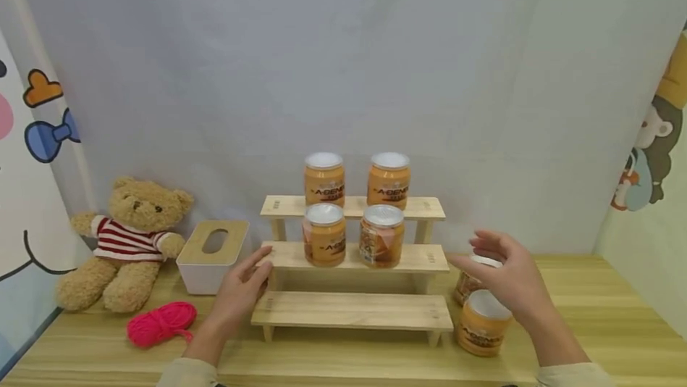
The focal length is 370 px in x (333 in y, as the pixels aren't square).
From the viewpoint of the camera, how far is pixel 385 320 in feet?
1.748

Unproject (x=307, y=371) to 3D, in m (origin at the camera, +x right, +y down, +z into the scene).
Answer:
(-0.050, 0.276, 0.505)

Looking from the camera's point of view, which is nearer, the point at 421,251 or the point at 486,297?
the point at 486,297

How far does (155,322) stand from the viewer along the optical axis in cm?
53.6

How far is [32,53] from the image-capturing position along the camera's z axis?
577 mm

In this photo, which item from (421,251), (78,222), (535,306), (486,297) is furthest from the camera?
(78,222)

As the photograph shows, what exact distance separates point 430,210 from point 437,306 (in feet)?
0.539

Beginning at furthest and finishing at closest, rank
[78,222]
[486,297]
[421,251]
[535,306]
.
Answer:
1. [78,222]
2. [421,251]
3. [486,297]
4. [535,306]

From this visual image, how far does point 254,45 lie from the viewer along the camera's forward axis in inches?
23.58

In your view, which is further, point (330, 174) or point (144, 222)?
point (144, 222)

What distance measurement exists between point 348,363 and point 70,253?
537 mm

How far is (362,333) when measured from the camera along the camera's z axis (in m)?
0.565

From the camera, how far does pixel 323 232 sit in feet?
1.742

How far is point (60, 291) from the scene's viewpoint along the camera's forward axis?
1.870ft

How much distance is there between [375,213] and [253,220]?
12.70 inches

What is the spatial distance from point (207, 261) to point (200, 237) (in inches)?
2.53

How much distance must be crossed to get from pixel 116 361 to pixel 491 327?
0.540m

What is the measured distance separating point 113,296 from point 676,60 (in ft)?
3.194

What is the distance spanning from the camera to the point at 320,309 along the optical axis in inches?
21.61

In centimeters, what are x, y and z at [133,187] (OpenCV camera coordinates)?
(-38.8, -1.3, 66.5)

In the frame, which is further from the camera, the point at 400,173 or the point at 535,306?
the point at 400,173

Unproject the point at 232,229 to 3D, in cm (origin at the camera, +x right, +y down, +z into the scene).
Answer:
(-21.1, 7.6, 68.7)

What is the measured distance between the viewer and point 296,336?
0.560m
